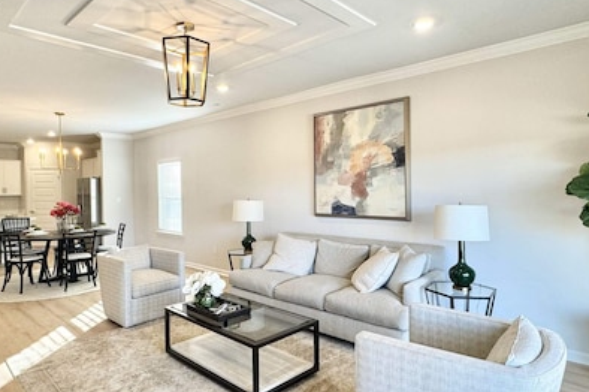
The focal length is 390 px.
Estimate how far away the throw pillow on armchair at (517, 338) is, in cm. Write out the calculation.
Endpoints: (527, 318), (490, 362)
Actual size ≈ 25.1 cm
Size in the image = √((527 - 490)² + (362 - 318)²) = 57 px
Distance from the camera = focal length × actual size / size in the image = 390 × 25.1 / 57 = 171.7 cm
